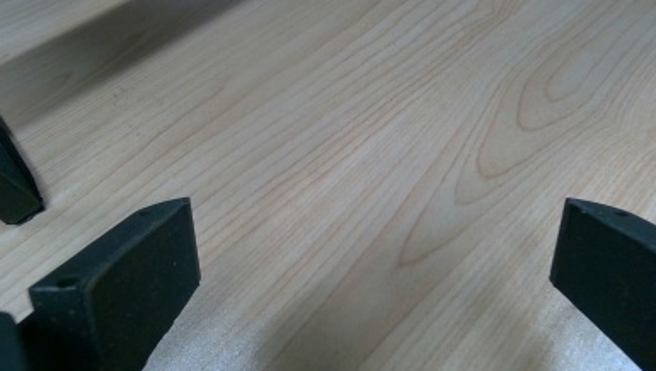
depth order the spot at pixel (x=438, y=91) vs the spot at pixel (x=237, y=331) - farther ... The spot at pixel (x=438, y=91).
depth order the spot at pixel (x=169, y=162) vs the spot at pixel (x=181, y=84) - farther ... The spot at pixel (x=181, y=84).
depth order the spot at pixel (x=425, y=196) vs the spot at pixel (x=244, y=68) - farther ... The spot at pixel (x=244, y=68).
